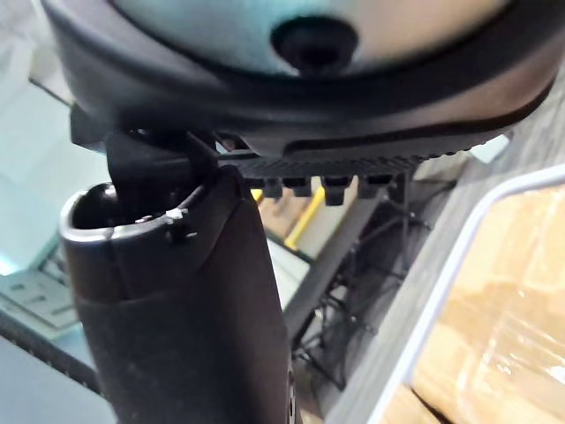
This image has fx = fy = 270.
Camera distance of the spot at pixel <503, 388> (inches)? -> About 6.8in
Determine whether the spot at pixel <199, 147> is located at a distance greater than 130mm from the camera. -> No
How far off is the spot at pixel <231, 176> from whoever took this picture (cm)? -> About 6.7cm
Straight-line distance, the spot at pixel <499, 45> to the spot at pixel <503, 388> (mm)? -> About 216mm
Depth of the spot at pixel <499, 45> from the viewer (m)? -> About 0.048m
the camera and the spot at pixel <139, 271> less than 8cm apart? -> Yes
